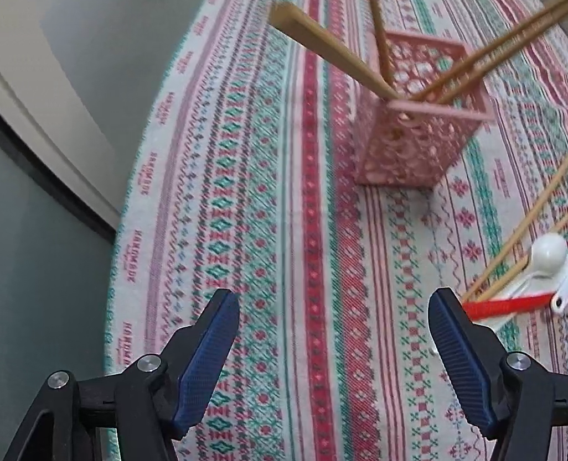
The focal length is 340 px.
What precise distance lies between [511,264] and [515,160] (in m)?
0.109

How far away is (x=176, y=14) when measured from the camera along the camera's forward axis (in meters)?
0.684

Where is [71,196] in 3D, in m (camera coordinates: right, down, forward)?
(-0.202, -0.027, 0.274)

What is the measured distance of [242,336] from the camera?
227 mm

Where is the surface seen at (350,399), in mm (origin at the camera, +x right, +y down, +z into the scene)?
(40, 115, 206)

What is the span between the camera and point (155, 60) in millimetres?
642

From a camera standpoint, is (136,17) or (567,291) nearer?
(567,291)

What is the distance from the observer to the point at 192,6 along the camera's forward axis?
2.520ft

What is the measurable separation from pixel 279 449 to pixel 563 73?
0.546m

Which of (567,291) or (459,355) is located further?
(567,291)

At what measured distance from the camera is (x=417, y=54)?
20.6 centimetres

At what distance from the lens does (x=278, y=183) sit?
0.268 meters

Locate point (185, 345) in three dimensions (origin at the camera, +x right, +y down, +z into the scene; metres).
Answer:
(-0.027, 0.031, 0.085)

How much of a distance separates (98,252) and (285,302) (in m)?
0.251

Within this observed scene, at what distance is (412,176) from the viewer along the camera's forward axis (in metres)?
0.247

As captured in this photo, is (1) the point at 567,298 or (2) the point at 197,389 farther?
(1) the point at 567,298

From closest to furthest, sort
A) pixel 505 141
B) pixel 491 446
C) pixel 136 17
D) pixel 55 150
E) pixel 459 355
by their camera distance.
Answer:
pixel 459 355
pixel 491 446
pixel 55 150
pixel 505 141
pixel 136 17

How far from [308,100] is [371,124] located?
122 millimetres

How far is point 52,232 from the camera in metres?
0.275

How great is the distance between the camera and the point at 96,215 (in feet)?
1.033

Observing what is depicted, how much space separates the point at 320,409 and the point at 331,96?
26.3cm

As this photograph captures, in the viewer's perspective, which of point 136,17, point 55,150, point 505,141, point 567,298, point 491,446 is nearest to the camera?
point 491,446

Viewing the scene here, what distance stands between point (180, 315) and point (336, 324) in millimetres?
110
